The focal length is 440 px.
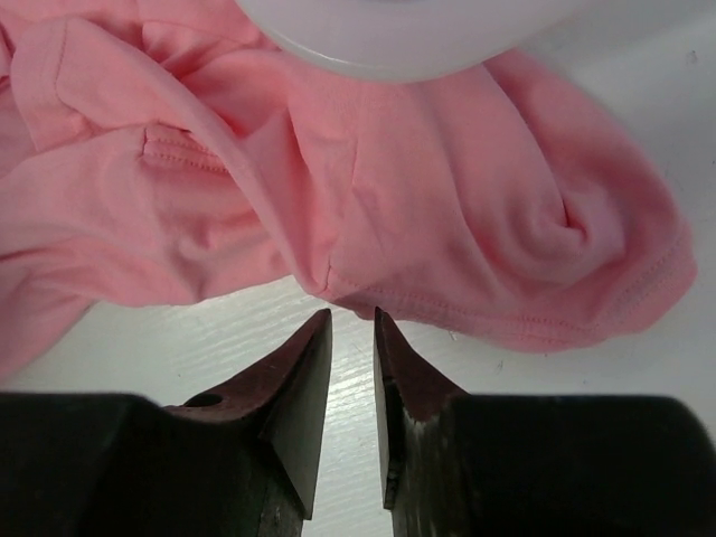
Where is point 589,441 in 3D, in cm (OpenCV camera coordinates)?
(1.6, 1.3, 3.2)

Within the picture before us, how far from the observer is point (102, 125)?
0.588ft

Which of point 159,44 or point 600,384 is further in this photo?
point 600,384

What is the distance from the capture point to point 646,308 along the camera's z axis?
0.160 metres

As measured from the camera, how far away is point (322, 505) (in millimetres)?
221

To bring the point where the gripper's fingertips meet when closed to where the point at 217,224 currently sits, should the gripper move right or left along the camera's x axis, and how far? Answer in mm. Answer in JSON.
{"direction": "left", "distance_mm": 54}

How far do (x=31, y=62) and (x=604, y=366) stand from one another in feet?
0.884

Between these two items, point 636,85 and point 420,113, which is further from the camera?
point 636,85

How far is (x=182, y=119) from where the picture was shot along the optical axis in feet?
0.523

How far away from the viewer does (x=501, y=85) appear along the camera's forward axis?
15.9 cm

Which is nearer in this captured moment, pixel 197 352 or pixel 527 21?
pixel 527 21

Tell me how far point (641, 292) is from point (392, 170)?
10.1cm

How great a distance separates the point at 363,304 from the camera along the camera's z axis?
0.547 feet

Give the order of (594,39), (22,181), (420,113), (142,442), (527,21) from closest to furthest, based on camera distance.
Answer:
(142,442) → (527,21) → (420,113) → (594,39) → (22,181)

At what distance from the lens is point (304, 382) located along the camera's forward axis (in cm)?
10.4

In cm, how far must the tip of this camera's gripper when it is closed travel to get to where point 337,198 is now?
4.2

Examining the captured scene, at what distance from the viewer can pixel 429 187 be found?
146 millimetres

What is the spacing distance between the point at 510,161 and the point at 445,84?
1.32 inches

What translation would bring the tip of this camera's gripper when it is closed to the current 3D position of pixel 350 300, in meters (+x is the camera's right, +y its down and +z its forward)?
(-0.001, -0.006, 0.016)

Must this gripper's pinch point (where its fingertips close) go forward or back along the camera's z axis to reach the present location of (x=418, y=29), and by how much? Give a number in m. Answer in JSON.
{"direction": "back", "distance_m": 0.071}

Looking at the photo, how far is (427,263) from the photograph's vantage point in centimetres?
15.5

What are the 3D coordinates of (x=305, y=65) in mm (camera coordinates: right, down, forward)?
(-21, -68, 148)

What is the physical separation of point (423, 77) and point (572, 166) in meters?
0.105

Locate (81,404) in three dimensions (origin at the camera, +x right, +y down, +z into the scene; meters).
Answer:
(-0.022, 0.011, 0.034)

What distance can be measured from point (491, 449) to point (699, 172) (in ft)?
0.615

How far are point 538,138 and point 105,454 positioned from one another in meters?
0.165

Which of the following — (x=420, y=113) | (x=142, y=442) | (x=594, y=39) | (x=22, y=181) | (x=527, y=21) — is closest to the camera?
(x=142, y=442)
